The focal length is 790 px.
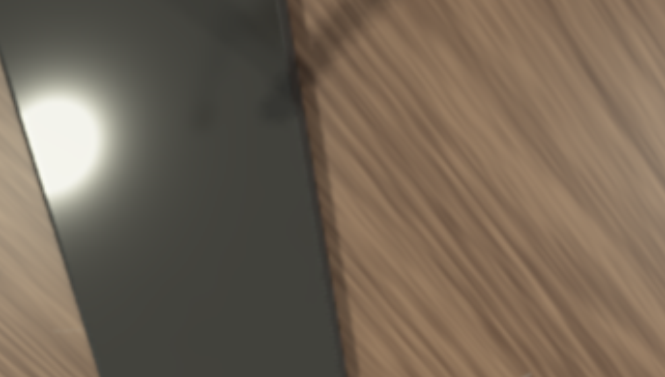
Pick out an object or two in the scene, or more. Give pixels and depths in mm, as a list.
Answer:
- phone [176,171]: 200 mm

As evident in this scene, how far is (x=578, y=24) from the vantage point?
18.9cm

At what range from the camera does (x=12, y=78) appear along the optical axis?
18.8 centimetres

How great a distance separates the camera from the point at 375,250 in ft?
0.721

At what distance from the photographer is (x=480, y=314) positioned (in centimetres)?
22.9
